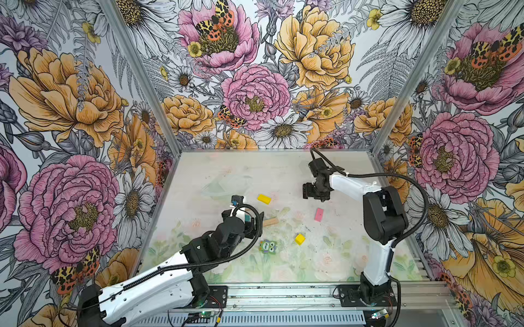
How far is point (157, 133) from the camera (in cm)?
105.8
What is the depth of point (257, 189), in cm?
106.5
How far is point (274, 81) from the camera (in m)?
0.955
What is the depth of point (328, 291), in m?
0.790
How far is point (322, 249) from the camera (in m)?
0.870
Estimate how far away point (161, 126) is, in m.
1.091
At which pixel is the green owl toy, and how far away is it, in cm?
(266, 246), 86.0 cm
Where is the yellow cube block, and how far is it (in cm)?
(300, 239), 87.6 cm
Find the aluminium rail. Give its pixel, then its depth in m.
(241, 296), 0.769 m
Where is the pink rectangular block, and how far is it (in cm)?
(318, 215), 96.4 cm
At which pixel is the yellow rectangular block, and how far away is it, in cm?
(265, 199), 102.1 cm
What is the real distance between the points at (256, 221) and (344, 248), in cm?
44.9
